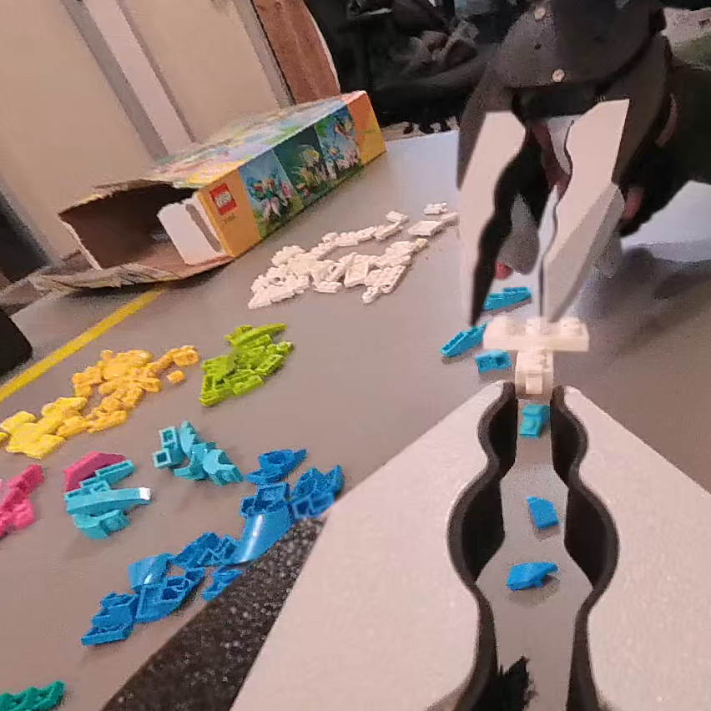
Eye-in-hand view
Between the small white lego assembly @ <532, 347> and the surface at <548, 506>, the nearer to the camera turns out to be the small white lego assembly @ <532, 347>.
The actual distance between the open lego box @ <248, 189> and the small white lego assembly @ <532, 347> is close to 53.1 centimeters.
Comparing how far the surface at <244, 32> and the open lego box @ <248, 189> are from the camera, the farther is the surface at <244, 32>.
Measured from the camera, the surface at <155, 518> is 32.6 centimeters away.
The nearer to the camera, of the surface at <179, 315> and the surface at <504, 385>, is the surface at <504, 385>.
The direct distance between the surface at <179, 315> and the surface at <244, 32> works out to 522.2 centimeters.
